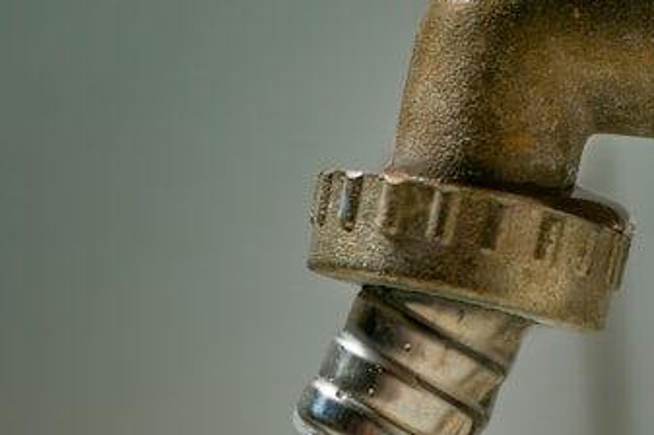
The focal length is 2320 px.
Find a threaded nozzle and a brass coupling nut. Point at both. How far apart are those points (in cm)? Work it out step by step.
Threaded nozzle: at (412, 381), depth ≈ 23.7 cm
Brass coupling nut: at (472, 245), depth ≈ 23.3 cm
Difference in the image plane ≈ 1.5 cm
Depth difference = 23.7 - 23.3 = 0.4 cm
Total distance = sqrt(difference in the image plane^2 + depth difference^2) = sqrt(1.5^2 + 0.4^2) = 1.6 cm
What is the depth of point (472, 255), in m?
0.233
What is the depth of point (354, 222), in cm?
23.7
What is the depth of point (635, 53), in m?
0.241
